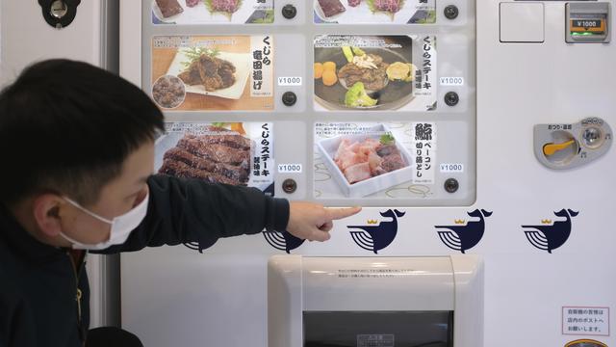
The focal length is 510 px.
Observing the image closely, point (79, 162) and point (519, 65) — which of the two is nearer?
point (79, 162)

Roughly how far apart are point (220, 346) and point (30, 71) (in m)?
0.75

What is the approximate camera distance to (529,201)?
1190 millimetres

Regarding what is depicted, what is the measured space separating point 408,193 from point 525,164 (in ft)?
0.91

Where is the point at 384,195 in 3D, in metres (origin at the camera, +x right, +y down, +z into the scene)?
(0.18, 0.05, 1.22)

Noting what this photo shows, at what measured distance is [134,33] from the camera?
1.21 m

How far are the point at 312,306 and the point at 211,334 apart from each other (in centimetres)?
26

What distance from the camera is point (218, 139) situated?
1211mm

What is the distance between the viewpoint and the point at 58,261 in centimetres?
92

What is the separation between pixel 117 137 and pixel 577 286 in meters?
1.06

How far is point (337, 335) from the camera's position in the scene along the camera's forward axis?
123cm

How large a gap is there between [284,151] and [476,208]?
0.47m

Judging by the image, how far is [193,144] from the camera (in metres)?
1.21

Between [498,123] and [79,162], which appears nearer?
[79,162]

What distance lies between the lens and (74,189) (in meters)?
0.79

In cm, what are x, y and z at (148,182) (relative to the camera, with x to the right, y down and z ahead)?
(-33, 2, 106)

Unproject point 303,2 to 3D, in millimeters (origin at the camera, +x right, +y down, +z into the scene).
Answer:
(-10, -410, 1219)

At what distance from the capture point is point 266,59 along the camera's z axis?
122 centimetres

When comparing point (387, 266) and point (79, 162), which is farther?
point (387, 266)

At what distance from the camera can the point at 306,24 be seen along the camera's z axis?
1217mm

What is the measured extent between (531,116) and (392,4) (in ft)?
1.38
